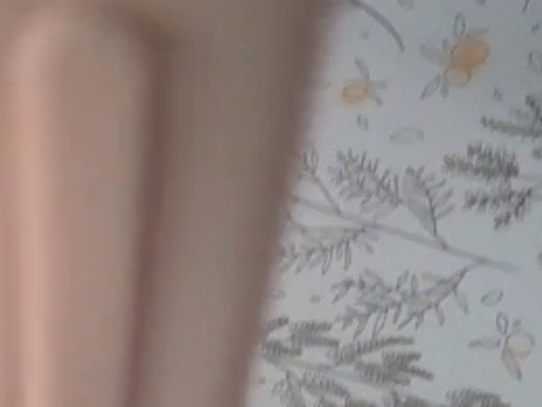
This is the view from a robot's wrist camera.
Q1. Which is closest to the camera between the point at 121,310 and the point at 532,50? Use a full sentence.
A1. When the point at 121,310 and the point at 532,50 are compared by distance to the camera, the closer is the point at 121,310.

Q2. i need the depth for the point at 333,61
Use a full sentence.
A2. The distance between the camera and the point at 333,61 comes out to 36.8 centimetres.

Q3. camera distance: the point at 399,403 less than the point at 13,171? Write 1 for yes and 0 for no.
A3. 0

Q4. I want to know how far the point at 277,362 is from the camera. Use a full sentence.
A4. The camera depth at the point at 277,362 is 31.8 centimetres.

